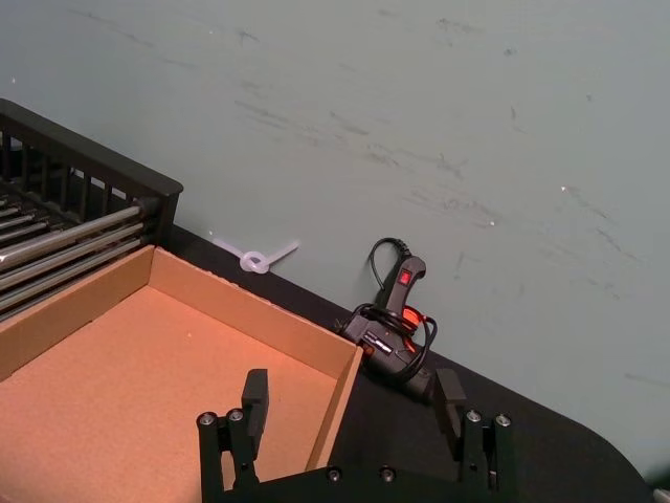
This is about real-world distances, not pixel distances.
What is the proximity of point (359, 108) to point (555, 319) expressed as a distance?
26.0 cm

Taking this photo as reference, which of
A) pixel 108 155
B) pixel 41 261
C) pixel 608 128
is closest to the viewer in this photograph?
pixel 41 261

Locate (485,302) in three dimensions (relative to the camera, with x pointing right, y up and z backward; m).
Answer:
(0.141, -0.043, -0.391)

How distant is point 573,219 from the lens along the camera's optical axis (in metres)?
0.338

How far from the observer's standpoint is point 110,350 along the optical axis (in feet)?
0.962

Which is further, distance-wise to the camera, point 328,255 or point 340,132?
point 328,255

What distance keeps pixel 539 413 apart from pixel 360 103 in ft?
1.127

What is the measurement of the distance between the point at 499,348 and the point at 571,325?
6.8 centimetres

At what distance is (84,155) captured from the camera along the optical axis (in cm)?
34.9

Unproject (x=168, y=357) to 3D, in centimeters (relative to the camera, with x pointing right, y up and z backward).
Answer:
(-12.6, -7.5, -30.6)

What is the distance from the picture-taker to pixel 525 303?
37.9cm

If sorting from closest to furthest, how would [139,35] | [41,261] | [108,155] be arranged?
[41,261], [108,155], [139,35]

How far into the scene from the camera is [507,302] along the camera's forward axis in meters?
0.384

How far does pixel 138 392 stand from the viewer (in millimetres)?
272

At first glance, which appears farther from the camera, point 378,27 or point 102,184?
point 102,184

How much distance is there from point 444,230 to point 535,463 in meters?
0.213

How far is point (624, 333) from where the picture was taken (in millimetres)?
360

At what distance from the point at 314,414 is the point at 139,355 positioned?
0.135m

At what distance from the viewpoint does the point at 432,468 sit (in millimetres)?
304

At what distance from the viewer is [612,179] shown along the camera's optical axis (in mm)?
318

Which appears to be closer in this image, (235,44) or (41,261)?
(41,261)

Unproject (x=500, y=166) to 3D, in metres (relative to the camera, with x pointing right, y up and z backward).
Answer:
(0.136, 0.076, -0.342)

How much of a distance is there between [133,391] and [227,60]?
0.299m
